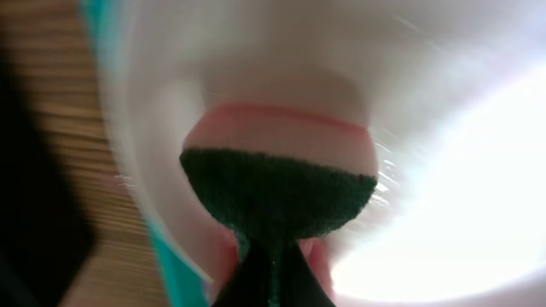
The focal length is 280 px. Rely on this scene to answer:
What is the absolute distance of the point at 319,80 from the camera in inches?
3.61

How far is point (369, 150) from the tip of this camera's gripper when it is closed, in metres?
0.050

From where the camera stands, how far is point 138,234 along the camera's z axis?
5.88 inches

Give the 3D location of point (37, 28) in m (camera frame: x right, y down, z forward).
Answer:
(-0.084, -0.045, 0.098)

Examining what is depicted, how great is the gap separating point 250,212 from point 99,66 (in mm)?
78

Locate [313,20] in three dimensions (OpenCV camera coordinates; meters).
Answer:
(0.012, -0.040, 0.083)

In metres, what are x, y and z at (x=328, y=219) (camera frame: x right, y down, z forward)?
(0.017, 0.020, 0.085)

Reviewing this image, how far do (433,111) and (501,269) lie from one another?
0.279ft

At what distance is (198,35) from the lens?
3.43 inches

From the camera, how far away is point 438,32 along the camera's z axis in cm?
7.8

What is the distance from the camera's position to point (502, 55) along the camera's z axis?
7.7cm

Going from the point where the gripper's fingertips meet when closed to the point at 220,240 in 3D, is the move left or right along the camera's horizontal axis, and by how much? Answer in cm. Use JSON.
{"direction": "left", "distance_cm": 2.6}

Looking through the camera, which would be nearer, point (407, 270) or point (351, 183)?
point (351, 183)

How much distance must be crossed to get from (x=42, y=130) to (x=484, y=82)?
168 mm

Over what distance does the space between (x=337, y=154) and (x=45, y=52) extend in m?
0.113

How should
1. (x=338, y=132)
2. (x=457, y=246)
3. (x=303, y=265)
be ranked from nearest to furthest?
(x=303, y=265), (x=338, y=132), (x=457, y=246)

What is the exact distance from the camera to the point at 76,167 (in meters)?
0.130

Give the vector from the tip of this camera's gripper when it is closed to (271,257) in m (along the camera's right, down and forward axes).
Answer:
(0.000, -0.004, -0.016)

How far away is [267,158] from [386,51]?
48mm

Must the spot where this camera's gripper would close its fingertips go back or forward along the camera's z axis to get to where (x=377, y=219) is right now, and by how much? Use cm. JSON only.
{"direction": "forward", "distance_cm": 2.1}

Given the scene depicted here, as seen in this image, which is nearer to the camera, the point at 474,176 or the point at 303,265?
the point at 303,265

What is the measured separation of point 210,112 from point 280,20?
0.039 metres

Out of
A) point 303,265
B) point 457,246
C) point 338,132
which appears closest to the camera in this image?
point 303,265

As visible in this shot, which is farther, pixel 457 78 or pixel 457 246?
pixel 457 246

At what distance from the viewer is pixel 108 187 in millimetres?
134

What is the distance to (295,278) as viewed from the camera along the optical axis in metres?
0.066

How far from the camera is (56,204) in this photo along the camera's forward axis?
0.418 feet
